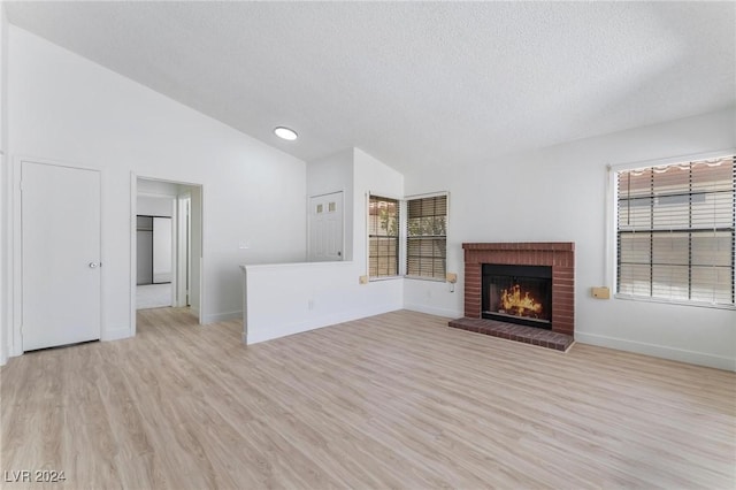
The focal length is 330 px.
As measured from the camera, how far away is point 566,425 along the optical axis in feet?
7.06

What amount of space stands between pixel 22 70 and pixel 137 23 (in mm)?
1574

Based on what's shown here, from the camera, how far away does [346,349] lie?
3.71m

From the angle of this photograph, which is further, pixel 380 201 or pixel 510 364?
pixel 380 201

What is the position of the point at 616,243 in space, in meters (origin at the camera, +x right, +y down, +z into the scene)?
(2.83, -0.02, 3.73)

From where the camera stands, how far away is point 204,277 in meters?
4.81

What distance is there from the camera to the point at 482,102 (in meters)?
3.50

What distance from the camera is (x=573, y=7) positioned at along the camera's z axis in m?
2.28

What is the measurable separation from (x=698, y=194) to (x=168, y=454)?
496cm

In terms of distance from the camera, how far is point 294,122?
4.54 meters

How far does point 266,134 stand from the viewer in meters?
5.06

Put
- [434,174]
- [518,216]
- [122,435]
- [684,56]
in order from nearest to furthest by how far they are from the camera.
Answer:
[122,435], [684,56], [518,216], [434,174]

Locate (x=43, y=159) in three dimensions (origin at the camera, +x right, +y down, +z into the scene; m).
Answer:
(-3.59, -0.95, 3.62)

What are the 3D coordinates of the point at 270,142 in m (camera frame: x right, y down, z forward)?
(-1.59, -1.68, 5.35)

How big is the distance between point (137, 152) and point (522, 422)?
200 inches

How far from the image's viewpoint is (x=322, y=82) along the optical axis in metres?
3.55

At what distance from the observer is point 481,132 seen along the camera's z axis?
4102 mm

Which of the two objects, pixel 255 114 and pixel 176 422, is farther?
pixel 255 114

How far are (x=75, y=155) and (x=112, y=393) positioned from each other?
2.88 meters

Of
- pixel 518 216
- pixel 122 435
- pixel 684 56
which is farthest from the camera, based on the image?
pixel 518 216

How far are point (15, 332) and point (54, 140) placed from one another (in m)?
2.13

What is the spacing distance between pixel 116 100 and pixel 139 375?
131 inches

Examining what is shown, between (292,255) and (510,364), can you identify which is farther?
(292,255)
